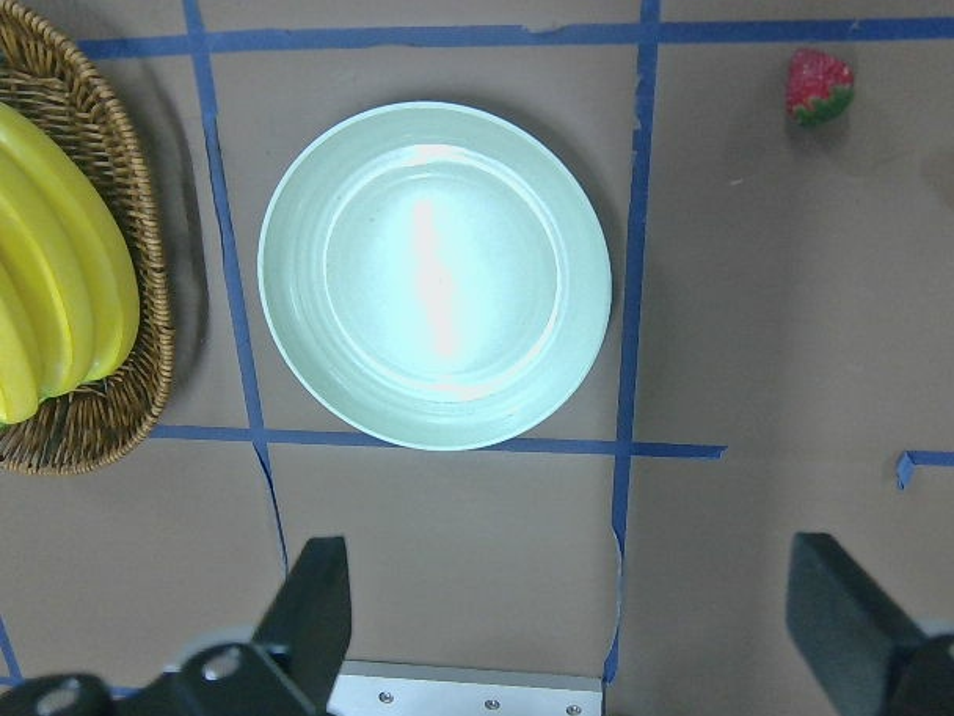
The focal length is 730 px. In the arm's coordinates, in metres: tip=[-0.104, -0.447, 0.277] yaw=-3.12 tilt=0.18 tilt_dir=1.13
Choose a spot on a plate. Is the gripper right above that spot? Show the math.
Plate: pixel (433, 264)
Spot straight below the gripper: (583, 270)
Gap right in the picture ≈ -0.085 m
Gap up in the picture ≈ 0.002 m
Picture right, in the arm's axes = (cos(yaw), sin(yaw)) = (cos(-3.12), sin(-3.12)) = (-1.000, -0.022)
Picture up, in the arm's axes = (-sin(yaw), cos(yaw)) = (0.022, -1.000)
Move = gap right * picture right + gap up * picture up = -0.085 * (-1.000, -0.022) + 0.002 * (0.022, -1.000) = (0.085, 0.000) m
New position = tip + move = (-0.104, -0.447) + (0.085, 0.000) = (-0.019, -0.447) m
Length of the move = sqrt(0.085^2 + 0.000^2) = 0.085 m
Lined up (within 0.02 m)? 0.085 >= 0.02, so no
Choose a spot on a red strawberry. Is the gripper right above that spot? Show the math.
Red strawberry: pixel (821, 80)
Spot straight below the gripper: (583, 270)
Gap right in the picture ≈ 0.110 m
Gap up in the picture ≈ 0.095 m
Picture right, in the arm's axes = (cos(yaw), sin(yaw)) = (cos(-3.12), sin(-3.12)) = (-1.000, -0.022)
Picture up, in the arm's axes = (-sin(yaw), cos(yaw)) = (0.022, -1.000)
Move = gap right * picture right + gap up * picture up = 0.110 * (-1.000, -0.022) + 0.095 * (0.022, -1.000) = (-0.108, -0.097) m
New position = tip + move = (-0.104, -0.447) + (-0.108, -0.097) = (-0.212, -0.544) m
Length of the move = sqrt((-0.108)^2 + (-0.097)^2) = 0.145 m
Lined up (within 0.02 m)? 0.145 >= 0.02, so no
